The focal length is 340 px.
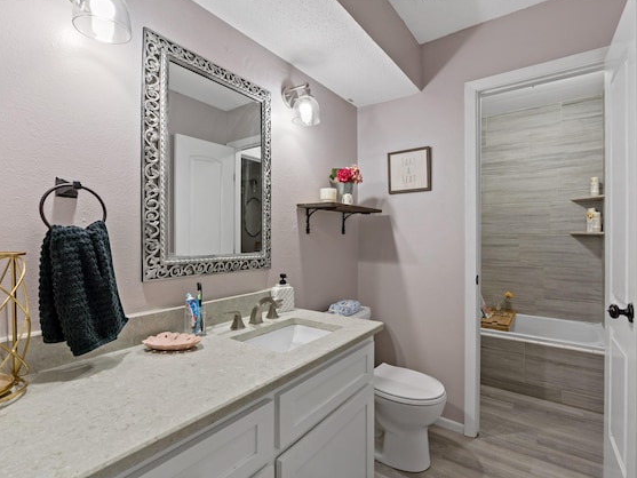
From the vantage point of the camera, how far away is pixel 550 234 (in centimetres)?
330

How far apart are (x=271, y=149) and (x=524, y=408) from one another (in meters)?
2.56

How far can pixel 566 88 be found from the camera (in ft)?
9.60

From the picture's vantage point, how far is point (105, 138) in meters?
1.14

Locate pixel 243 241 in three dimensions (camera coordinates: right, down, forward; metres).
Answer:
(-0.38, 0.01, 1.66)

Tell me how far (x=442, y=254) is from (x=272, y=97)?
145cm

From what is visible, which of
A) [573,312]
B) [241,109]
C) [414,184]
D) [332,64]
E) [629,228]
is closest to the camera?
[629,228]

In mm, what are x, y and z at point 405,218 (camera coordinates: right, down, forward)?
(612, -142, 2415)

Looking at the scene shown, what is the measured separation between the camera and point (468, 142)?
2147 mm

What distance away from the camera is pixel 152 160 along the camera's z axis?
127 centimetres

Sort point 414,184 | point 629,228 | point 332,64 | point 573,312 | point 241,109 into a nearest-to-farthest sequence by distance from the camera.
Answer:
point 629,228, point 241,109, point 332,64, point 414,184, point 573,312

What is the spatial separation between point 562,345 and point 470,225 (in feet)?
4.23

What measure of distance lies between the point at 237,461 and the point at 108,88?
1.24 metres

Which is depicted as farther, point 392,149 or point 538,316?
point 538,316

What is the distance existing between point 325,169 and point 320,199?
259 mm

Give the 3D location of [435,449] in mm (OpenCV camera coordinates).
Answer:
(691, 1256, 2044)

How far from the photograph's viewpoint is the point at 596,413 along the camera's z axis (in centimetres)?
246

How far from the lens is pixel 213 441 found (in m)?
0.79

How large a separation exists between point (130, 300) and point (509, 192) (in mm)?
3574

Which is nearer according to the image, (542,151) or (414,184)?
(414,184)

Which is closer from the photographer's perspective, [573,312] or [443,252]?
[443,252]

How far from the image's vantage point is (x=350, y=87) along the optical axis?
2240mm

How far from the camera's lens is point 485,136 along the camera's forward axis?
3.64 meters
